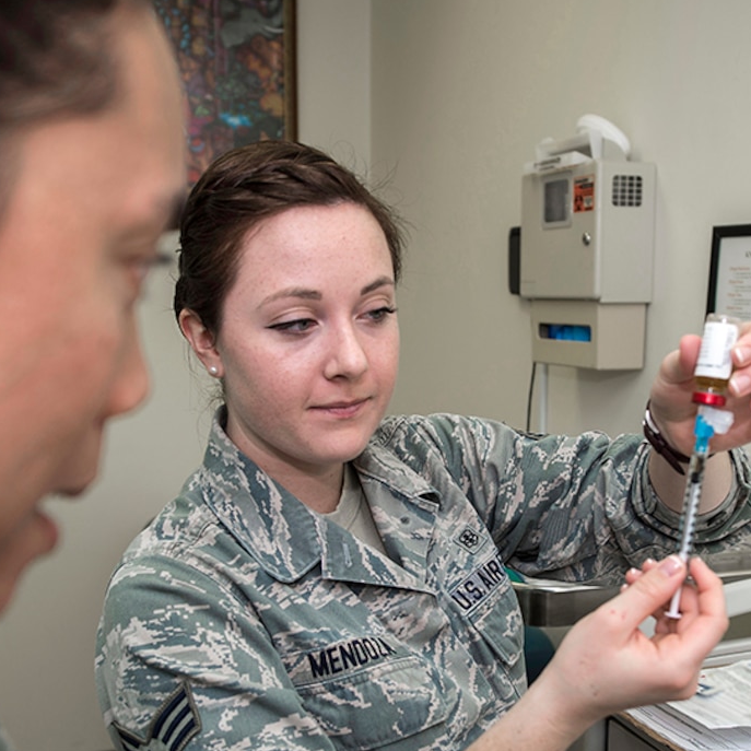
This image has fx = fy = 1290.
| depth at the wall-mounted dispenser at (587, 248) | 153 cm |
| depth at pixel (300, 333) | 87 cm |
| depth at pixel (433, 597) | 90 cm |
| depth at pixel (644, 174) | 150 cm |
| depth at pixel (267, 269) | 86 cm |
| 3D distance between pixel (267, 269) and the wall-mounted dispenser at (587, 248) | 74 cm |
